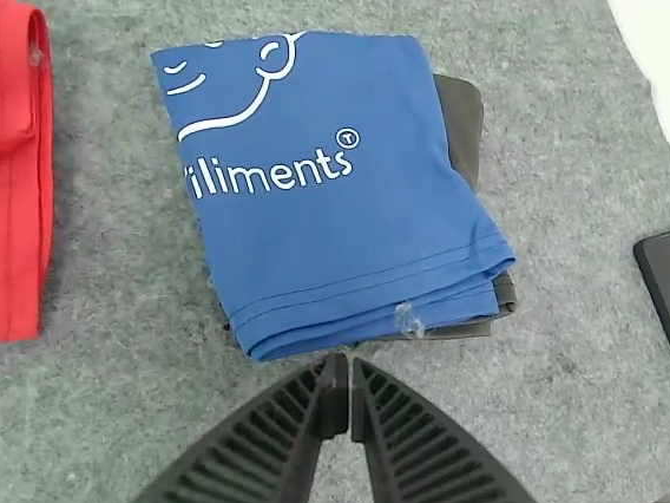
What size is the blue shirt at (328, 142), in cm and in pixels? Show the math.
True span ≈ 16.7 cm
Opposite edges: (299, 33), (379, 334)
Span in pixels = √((379 - 299)² + (334 - 33)²) = 311 px
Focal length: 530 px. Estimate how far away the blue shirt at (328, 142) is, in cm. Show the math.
Depth = focal length · true span / span in pixels = 530 · 16.7 / 311 = 28.5 cm
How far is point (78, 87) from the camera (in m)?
0.27
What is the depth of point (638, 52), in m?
0.47
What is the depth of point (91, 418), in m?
0.23
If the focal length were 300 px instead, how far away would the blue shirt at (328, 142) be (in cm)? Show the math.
Depth = focal length · true span / span in pixels = 300 · 16.7 / 311 = 16.1 cm
